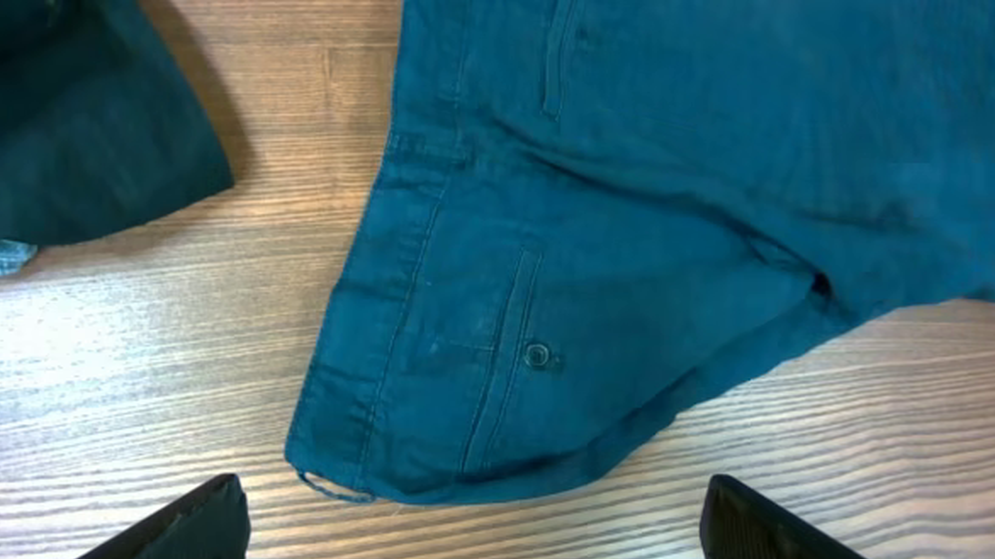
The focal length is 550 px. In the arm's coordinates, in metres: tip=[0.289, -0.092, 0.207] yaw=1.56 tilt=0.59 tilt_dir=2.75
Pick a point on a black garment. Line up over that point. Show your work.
Black garment: at (80, 150)
Where the gripper would land: (382, 399)
Offset right in the image ≈ -0.134 m
Offset up in the image ≈ 0.112 m
Image right, in the arm's axes = (cos(yaw), sin(yaw)) = (cos(1.56), sin(1.56)) = (0.011, 1.000)
Image up, in the arm's axes = (-sin(yaw), cos(yaw)) = (-1.000, 0.011)
Move = offset right × image right + offset up × image up = -0.134 × (0.011, 1.000) + 0.112 × (-1.000, 0.011) = (-0.113, -0.133) m
New position = tip + move = (0.289, -0.092) + (-0.113, -0.133) = (0.176, -0.225) m
Distance to move = √((-0.113)² + (-0.133)²) = 0.175 m
Lined up to begin with (within 0.02 m)? 0.175 ≥ 0.02, so no
